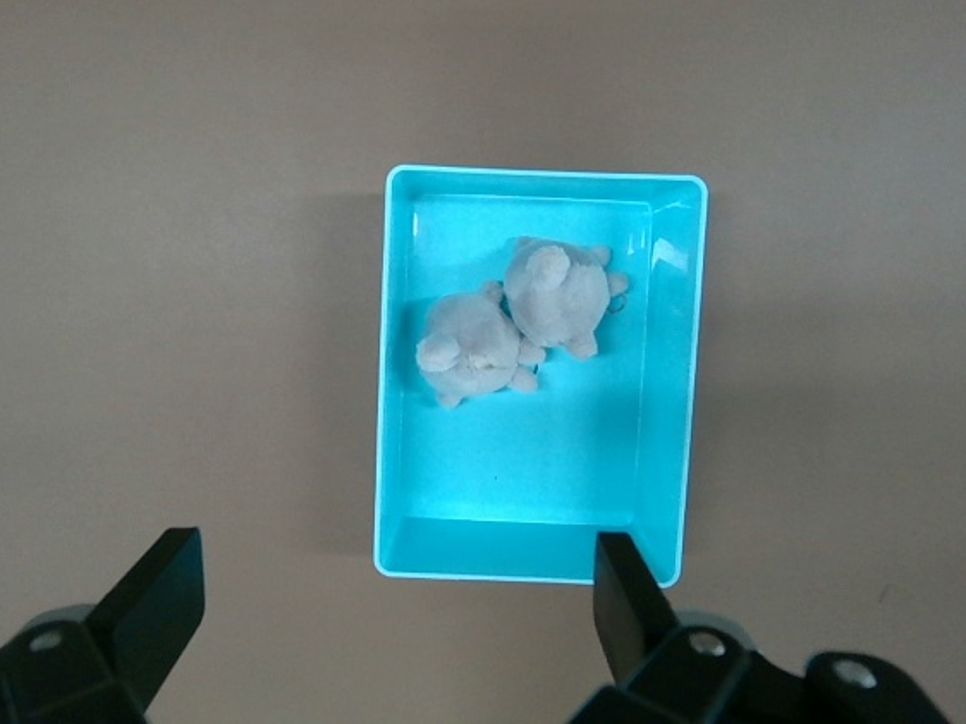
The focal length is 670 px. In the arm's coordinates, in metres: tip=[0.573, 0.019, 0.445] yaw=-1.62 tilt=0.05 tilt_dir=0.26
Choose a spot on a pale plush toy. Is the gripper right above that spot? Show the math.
Pale plush toy: pixel (471, 353)
Going straight down, the gripper lands at: (436, 376)
Error right in the image ≈ 0.029 m
Error up in the image ≈ 0.018 m
Image right, in the arm's axes = (cos(yaw), sin(yaw)) = (cos(-1.62), sin(-1.62)) = (-0.049, -0.999)
Image up, in the arm's axes = (-sin(yaw), cos(yaw)) = (0.999, -0.049)
Move = error right × image right + error up × image up = 0.029 × (-0.049, -0.999) + 0.018 × (0.999, -0.049) = (0.017, -0.030) m
New position = tip + move = (0.573, 0.019) + (0.017, -0.030) = (0.590, -0.011) m
Length of the move = √(0.017² + (-0.030)²) = 0.034 m
Lined up (within 0.02 m)? 0.034 ≥ 0.02, so no
